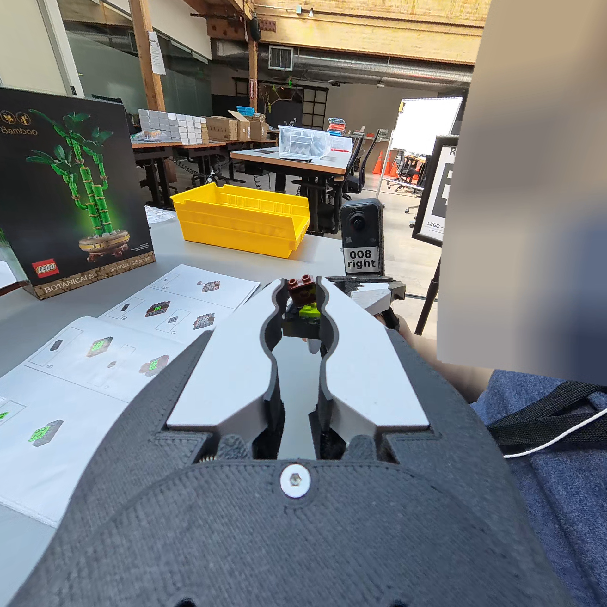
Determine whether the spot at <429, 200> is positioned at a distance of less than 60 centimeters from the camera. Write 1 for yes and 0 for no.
0

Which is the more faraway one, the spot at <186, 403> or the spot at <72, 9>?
the spot at <72, 9>

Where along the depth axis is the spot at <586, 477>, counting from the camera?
15.1 centimeters

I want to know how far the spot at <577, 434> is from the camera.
16.1 centimeters

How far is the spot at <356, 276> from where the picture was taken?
28.9 centimeters

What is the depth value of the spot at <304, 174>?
167.7 centimeters

